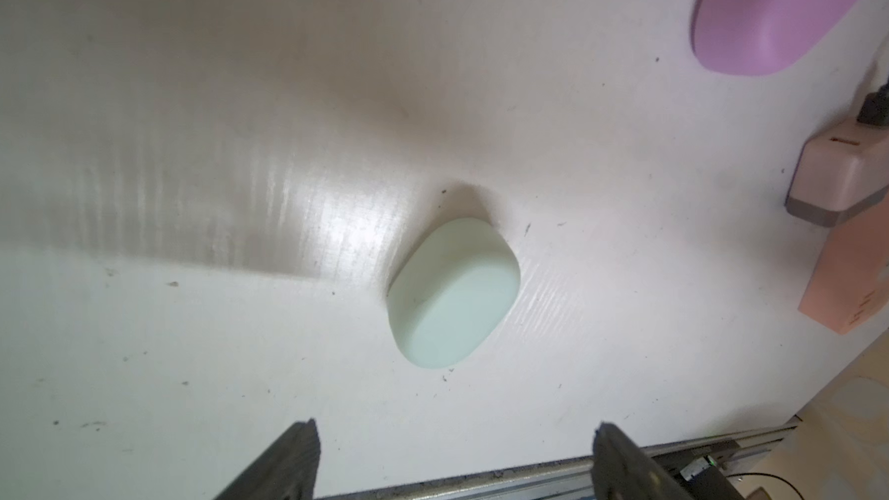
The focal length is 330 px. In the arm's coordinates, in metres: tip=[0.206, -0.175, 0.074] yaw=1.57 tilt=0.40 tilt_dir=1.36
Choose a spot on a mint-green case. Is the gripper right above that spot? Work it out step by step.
Mint-green case: at (455, 294)
Where the gripper would land: (417, 344)
Offset right in the picture ≈ 0.015 m
Offset up in the picture ≈ 0.018 m
Picture right, in the arm's axes = (cos(yaw), sin(yaw)) = (cos(1.57), sin(1.57)) = (0.001, 1.000)
Picture up, in the arm's axes = (-sin(yaw), cos(yaw)) = (-1.000, 0.001)
Move = offset right · picture right + offset up · picture up = 0.015 · (0.001, 1.000) + 0.018 · (-1.000, 0.001) = (-0.018, 0.015) m
New position = tip + move = (0.206, -0.175) + (-0.018, 0.015) = (0.188, -0.160) m
Length of the move = √((-0.018)² + 0.015²) = 0.023 m
Lined up (within 0.02 m)? 0.023 ≥ 0.02, so no
